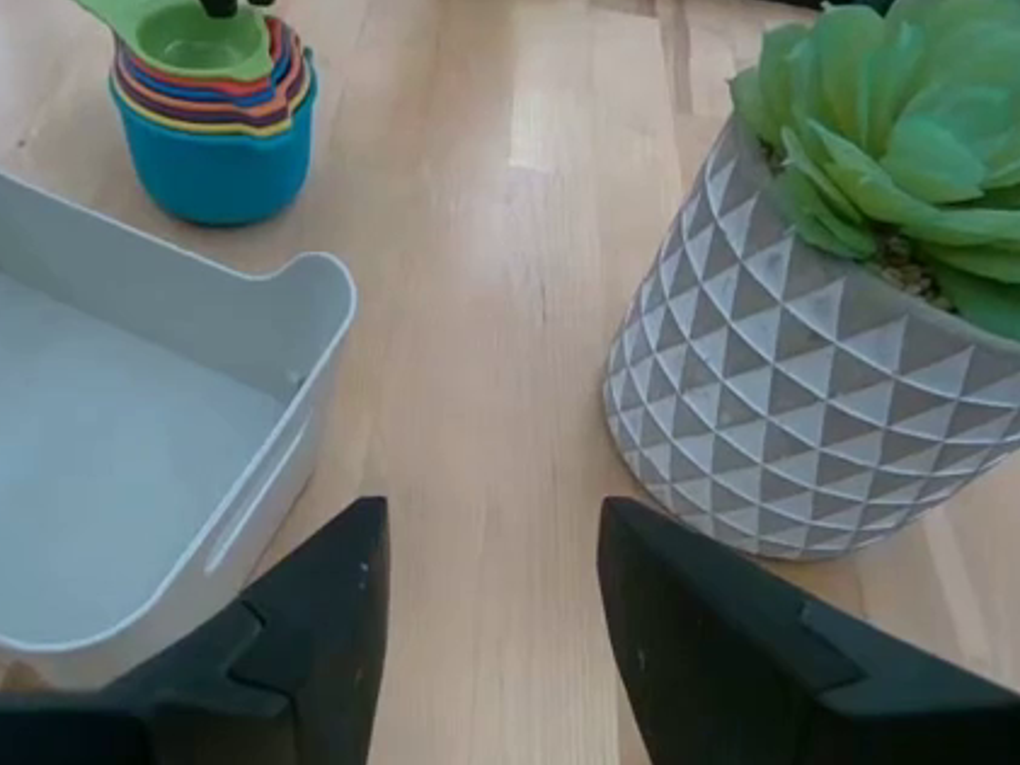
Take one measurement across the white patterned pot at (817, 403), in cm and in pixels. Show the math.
Actual size ≈ 11.7 cm
Edge pixels: (641, 286), (985, 469)
Size in pixels = √((985 − 641)² + (469 − 286)²) = 390 px
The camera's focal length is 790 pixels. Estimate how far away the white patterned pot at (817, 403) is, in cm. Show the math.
Distance from the camera = focal length × actual size ÷ size in pixels = 790 × 11.7 ÷ 390 = 23.7 cm
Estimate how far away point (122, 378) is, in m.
0.293
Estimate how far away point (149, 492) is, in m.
0.266
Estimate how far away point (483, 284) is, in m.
0.353
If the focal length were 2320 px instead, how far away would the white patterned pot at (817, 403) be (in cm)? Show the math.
Distance from the camera = focal length × actual size ÷ size in pixels = 2320 × 11.7 ÷ 390 = 69.6 cm
